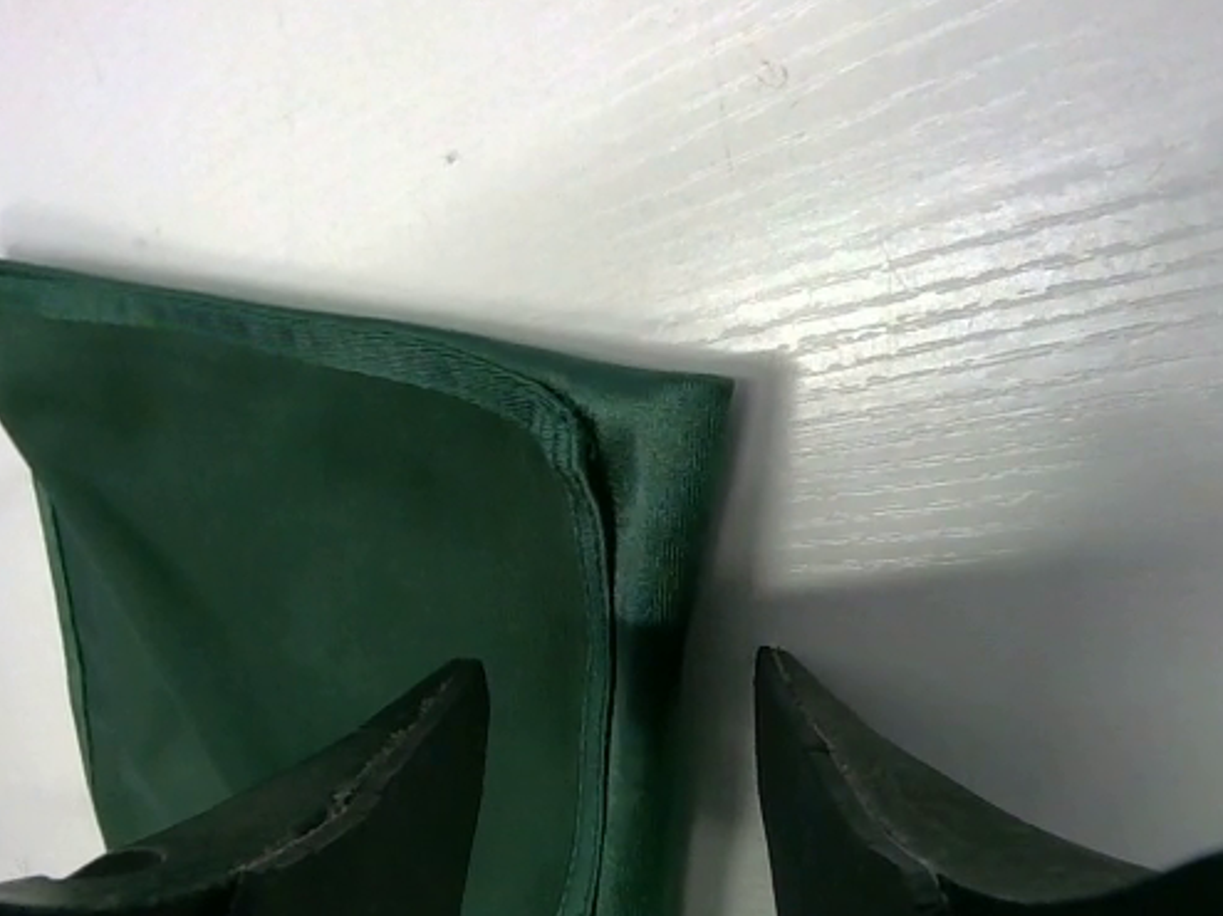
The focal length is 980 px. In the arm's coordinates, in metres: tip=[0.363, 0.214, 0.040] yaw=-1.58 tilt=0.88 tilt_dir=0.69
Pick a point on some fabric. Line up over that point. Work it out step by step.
Fabric: at (305, 508)
Where the gripper would land: (647, 667)
Error right in the image ≈ -0.085 m
Error up in the image ≈ 0.017 m
Image right, in the arm's axes = (cos(yaw), sin(yaw)) = (cos(-1.58), sin(-1.58)) = (-0.009, -1.000)
Image up, in the arm's axes = (-sin(yaw), cos(yaw)) = (1.000, -0.009)
Move = error right × image right + error up × image up = -0.085 × (-0.009, -1.000) + 0.017 × (1.000, -0.009) = (0.018, 0.085) m
New position = tip + move = (0.363, 0.214) + (0.018, 0.085) = (0.381, 0.299) m
Distance to move = √(0.018² + 0.085²) = 0.087 m
Lined up before the move (within 0.02 m)? 0.087 ≥ 0.02, so no
